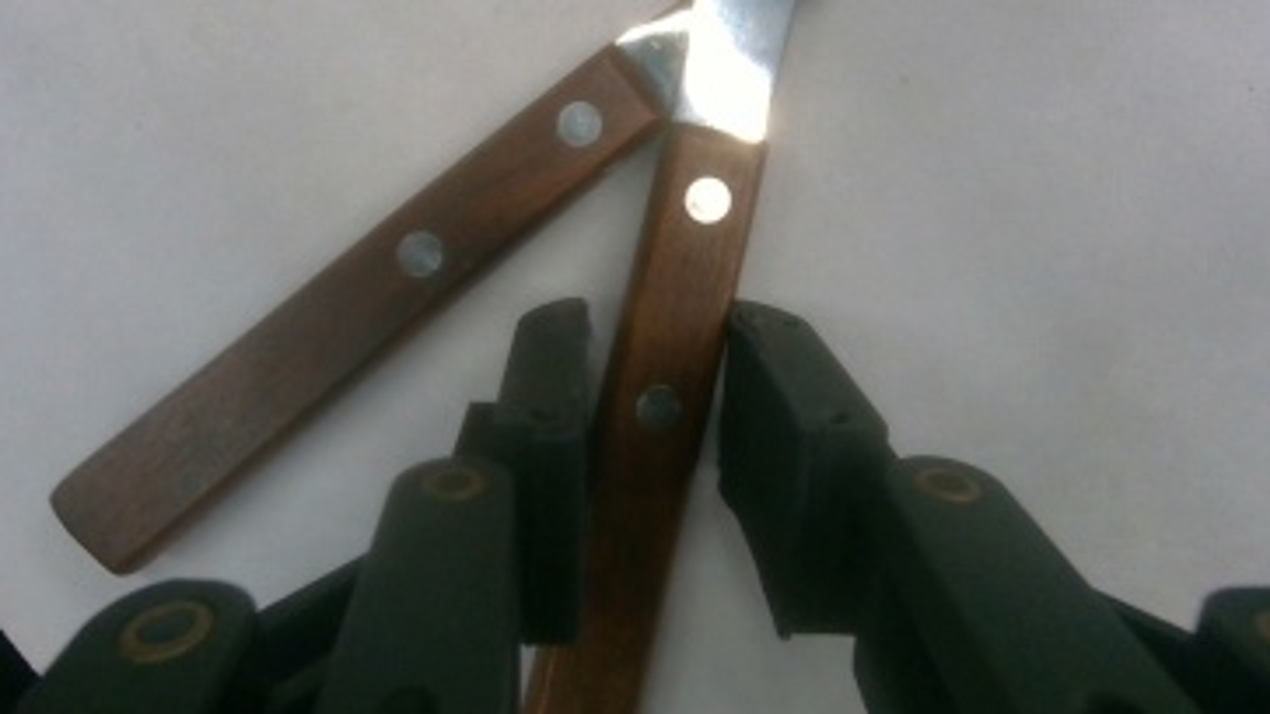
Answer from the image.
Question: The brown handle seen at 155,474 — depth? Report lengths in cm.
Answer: 10 cm.

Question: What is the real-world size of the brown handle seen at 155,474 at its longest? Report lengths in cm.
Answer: 10 cm.

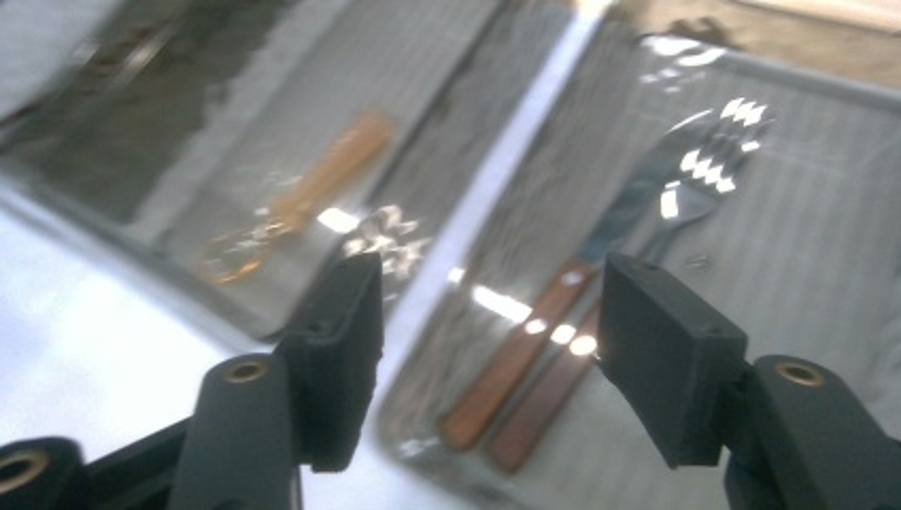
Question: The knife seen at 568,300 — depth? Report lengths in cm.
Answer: 22 cm.

